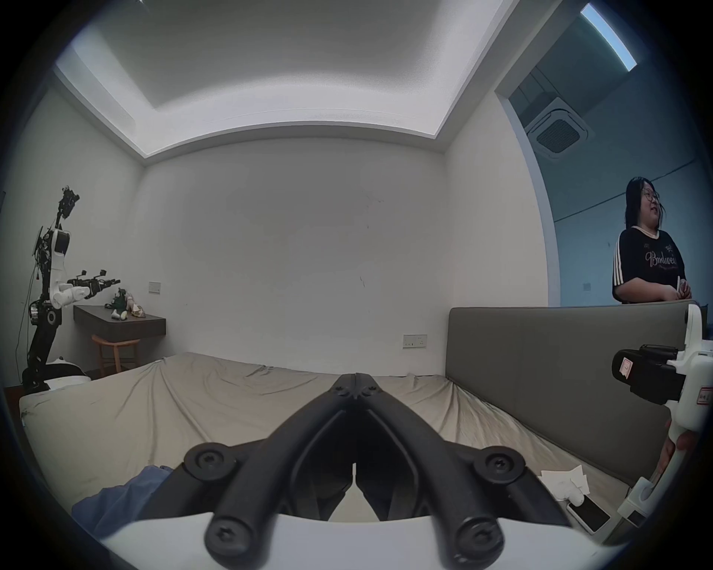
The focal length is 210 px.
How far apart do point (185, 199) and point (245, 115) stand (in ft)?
2.952

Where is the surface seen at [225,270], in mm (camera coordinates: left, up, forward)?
(967, 115, 1366)

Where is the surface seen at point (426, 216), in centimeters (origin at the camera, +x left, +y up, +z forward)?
(-53.6, 53.2, 151.6)

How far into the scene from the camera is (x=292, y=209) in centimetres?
144.0

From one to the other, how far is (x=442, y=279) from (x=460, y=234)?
0.364 m

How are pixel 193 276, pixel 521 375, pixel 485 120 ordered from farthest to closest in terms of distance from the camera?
pixel 193 276 → pixel 485 120 → pixel 521 375

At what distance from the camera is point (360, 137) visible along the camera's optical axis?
1.506 meters

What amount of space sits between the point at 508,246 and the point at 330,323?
117.4 centimetres

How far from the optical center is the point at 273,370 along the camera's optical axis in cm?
128.5

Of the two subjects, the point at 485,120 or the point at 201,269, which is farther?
the point at 201,269

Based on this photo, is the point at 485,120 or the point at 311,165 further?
the point at 311,165

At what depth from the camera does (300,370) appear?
1354 mm

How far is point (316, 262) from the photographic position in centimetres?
142.3

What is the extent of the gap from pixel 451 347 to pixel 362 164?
5.053 feet

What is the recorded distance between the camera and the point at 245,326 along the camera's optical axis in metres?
1.348

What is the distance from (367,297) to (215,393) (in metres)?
1.089

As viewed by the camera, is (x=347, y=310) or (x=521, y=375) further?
(x=347, y=310)

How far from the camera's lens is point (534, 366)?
591 millimetres

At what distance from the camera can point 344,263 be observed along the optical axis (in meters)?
1.438

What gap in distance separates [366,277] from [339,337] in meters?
0.450

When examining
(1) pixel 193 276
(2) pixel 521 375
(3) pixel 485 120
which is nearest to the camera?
(2) pixel 521 375

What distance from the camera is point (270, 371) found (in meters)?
1.256

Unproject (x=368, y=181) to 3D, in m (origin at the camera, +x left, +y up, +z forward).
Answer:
(-0.087, 0.807, 1.503)
